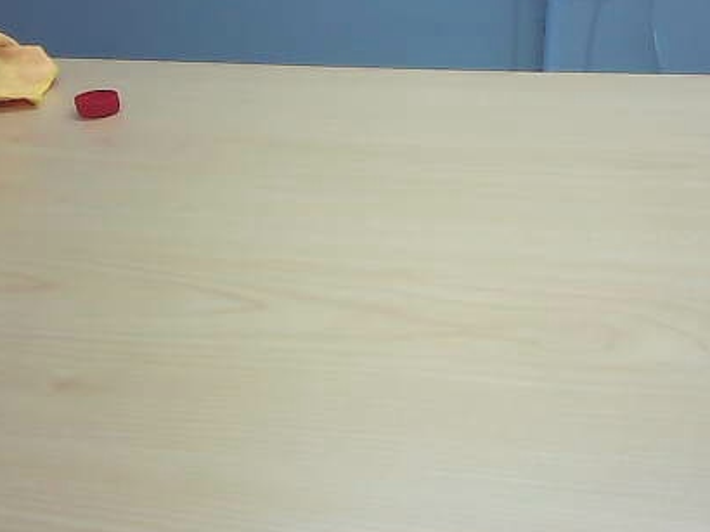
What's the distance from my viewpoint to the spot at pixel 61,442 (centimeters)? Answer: Depth: 32.0 cm.
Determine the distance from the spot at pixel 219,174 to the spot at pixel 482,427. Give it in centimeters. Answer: I'd say 29.3 cm.
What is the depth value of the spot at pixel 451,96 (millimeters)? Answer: Roughly 631 mm from the viewpoint.
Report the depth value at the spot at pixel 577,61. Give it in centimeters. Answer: Roughly 178.4 cm from the viewpoint.
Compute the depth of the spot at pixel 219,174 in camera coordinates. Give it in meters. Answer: Maybe 0.532 m.
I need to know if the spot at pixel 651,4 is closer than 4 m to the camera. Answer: yes
